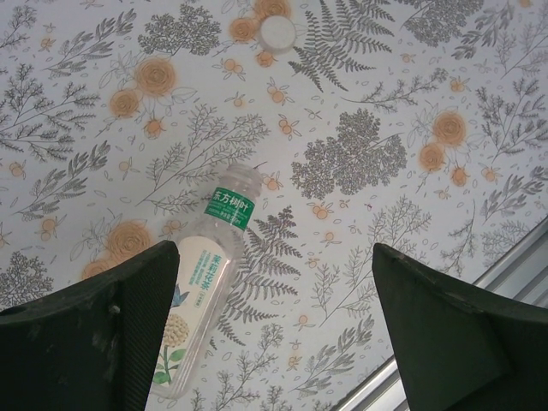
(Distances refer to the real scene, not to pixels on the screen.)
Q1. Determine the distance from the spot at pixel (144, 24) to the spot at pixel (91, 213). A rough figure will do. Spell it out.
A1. twenty centimetres

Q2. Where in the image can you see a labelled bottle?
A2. (205, 282)

